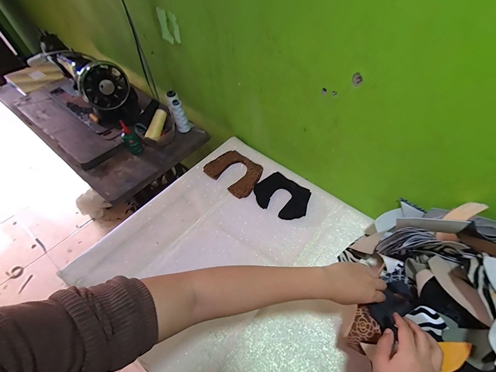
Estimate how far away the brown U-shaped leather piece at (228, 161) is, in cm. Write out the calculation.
Edge pixels: (205, 164), (250, 194)
True size ≈ 16.7 cm
Size in pixels = √((250 - 205)² + (194 - 164)²) = 54 px
Focal length ≈ 240 px
Depth = focal length × true size / size in pixels = 240 × 16.7 / 54 = 74.2 cm
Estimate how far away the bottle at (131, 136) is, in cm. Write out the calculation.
Edge pixels: (119, 120), (141, 153)
True size ≈ 12.5 cm
Size in pixels = √((141 - 119)² + (153 - 120)²) = 40 px
Depth = focal length × true size / size in pixels = 240 × 12.5 / 40 = 75.0 cm
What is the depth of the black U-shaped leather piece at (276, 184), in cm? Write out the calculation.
Edge pixels: (255, 184), (305, 214)
True size ≈ 17.0 cm
Size in pixels = √((305 - 255)² + (214 - 184)²) = 58 px
Depth = focal length × true size / size in pixels = 240 × 17.0 / 58 = 70.3 cm
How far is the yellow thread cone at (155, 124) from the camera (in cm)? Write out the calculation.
Edge pixels: (164, 110), (150, 139)
True size ≈ 10.6 cm
Size in pixels = √((164 - 150)² + (139 - 110)²) = 32 px
Depth = focal length × true size / size in pixels = 240 × 10.6 / 32 = 79.5 cm
